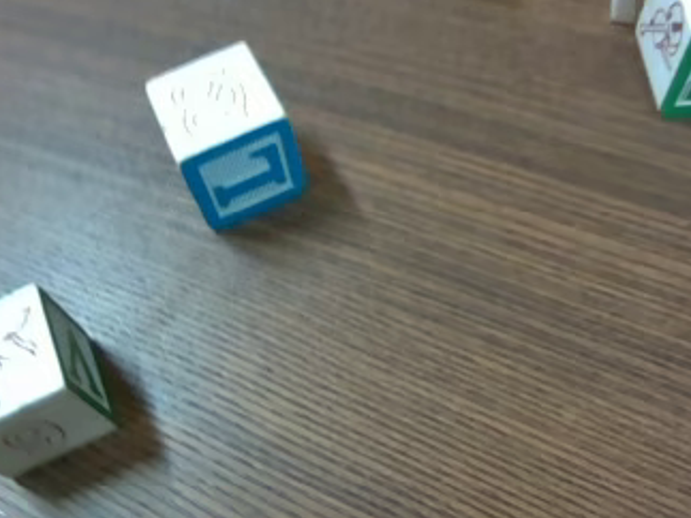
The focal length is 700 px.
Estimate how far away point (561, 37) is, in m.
0.203
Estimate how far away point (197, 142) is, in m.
0.169
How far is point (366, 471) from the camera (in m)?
0.158
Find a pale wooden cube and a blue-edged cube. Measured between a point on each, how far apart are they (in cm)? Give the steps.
Pale wooden cube: at (9, 358), depth ~ 15.2 cm
Blue-edged cube: at (212, 99), depth ~ 17.4 cm
Offset in the image plane ~ 7.6 cm
Depth offset = 17.4 - 15.2 = 2.2 cm
Straight-line distance = sqrt(offset in the image plane**2 + depth offset**2) = sqrt(7.6**2 + 2.2**2) = 7.9 cm
